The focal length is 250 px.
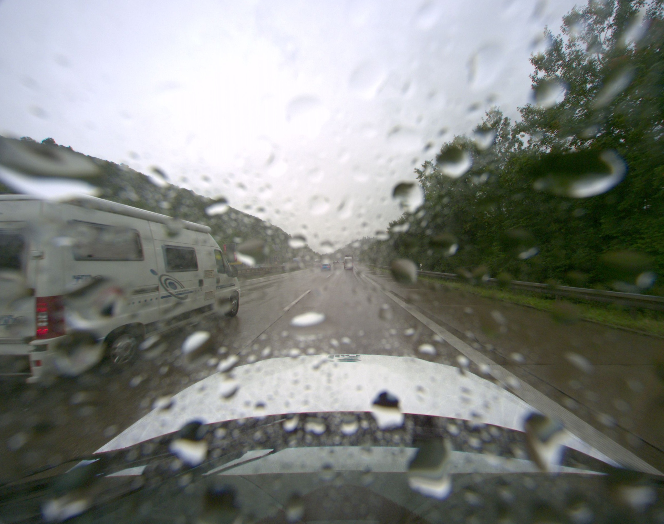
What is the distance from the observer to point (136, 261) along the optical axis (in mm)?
4098

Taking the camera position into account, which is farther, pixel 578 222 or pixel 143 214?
pixel 578 222

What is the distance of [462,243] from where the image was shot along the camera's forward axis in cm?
2139

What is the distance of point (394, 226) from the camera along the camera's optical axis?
47.9 metres

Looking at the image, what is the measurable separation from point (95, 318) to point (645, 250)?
1408 cm

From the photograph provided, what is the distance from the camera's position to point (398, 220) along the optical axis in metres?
48.7

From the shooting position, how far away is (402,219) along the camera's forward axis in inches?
1893

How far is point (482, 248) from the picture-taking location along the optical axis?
18687 mm

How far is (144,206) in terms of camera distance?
4228mm

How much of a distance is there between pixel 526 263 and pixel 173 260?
16158mm

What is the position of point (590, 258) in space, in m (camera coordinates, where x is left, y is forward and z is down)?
(-10.17, 9.97, -0.08)

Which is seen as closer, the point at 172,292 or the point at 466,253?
the point at 172,292

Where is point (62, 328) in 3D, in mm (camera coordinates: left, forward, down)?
(3064, 2780, 751)

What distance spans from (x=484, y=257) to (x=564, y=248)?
7462 mm

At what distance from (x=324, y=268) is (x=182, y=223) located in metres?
37.7

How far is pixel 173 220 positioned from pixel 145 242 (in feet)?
2.42

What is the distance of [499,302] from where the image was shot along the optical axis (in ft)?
29.8

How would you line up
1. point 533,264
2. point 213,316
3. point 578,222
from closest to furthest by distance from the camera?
point 213,316, point 578,222, point 533,264

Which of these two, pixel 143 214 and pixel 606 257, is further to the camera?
pixel 606 257

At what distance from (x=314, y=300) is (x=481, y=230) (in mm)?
15759

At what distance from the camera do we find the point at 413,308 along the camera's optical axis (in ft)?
25.5

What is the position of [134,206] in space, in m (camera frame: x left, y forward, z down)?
(3.24, 3.98, -0.85)

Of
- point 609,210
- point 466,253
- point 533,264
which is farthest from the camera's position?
point 466,253
